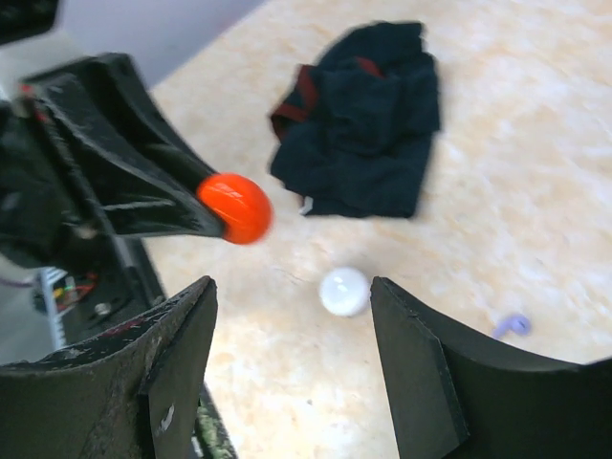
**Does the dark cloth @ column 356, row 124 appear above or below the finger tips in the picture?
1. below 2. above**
2. above

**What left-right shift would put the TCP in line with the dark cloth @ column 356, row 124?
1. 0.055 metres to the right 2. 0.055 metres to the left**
1. 0.055 metres to the right

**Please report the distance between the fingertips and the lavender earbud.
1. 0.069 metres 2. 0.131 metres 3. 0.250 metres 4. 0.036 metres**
3. 0.250 metres

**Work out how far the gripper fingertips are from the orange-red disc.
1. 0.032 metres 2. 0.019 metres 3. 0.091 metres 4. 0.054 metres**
3. 0.091 metres

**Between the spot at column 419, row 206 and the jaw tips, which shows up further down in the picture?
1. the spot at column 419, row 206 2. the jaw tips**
2. the jaw tips

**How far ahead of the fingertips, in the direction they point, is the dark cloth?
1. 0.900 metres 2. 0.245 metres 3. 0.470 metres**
2. 0.245 metres

